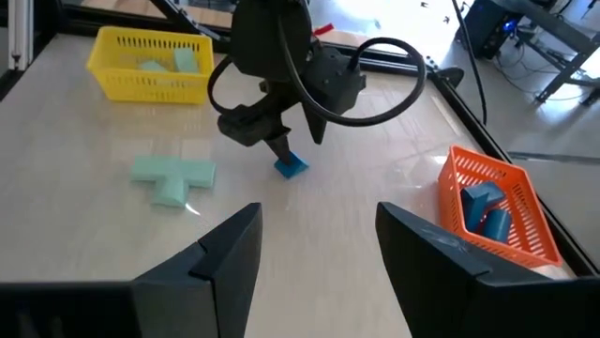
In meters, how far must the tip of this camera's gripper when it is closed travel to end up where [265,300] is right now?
0.211

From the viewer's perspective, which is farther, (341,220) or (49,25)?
(49,25)

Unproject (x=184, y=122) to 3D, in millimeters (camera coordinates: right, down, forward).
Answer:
(-158, -60, 422)

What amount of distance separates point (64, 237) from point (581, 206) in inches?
98.73

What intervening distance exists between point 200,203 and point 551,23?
3.546m

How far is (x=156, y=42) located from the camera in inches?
18.29

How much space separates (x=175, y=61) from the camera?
45.8 cm

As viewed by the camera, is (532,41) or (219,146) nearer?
(219,146)

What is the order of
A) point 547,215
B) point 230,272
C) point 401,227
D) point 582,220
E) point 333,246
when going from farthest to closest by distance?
1. point 582,220
2. point 547,215
3. point 333,246
4. point 401,227
5. point 230,272

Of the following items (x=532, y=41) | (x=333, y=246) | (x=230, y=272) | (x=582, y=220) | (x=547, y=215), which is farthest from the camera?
(x=532, y=41)

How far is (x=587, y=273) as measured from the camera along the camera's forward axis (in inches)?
15.05

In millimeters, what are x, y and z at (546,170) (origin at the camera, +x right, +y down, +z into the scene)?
(1659, 29, 2020)

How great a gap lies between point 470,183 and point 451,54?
288.4cm

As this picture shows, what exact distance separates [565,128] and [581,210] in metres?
0.979

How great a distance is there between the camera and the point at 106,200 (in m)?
0.320

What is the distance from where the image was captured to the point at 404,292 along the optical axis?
8.9cm

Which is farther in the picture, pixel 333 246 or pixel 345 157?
pixel 345 157

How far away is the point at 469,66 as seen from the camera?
277.9 centimetres

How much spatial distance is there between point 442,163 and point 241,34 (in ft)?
1.276

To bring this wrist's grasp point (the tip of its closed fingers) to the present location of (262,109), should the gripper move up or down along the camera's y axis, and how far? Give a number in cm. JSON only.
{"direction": "up", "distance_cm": 7.6}

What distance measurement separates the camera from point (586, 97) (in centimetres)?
290.9

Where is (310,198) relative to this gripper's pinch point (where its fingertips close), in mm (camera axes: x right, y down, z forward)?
(5, 22, 271)

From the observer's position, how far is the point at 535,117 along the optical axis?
8.071ft

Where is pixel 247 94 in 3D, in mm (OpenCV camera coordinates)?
(-82, -116, 495)

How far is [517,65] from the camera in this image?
2976 mm

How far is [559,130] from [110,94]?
3.084 m

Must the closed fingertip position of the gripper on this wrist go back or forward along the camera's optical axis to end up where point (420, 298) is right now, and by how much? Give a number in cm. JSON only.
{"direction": "back", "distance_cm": 3.0}
